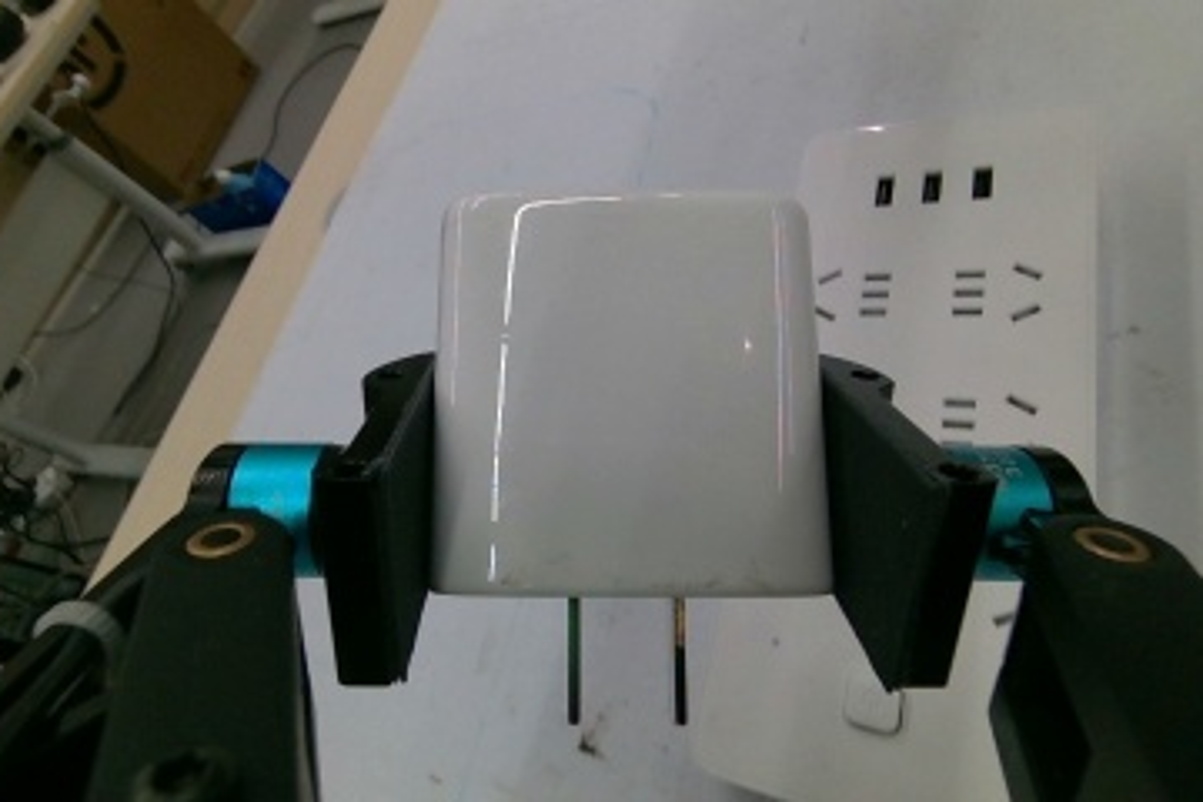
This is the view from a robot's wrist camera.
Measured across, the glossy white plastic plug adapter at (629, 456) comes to 0.047 metres.
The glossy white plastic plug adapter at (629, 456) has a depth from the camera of 0.085 metres.
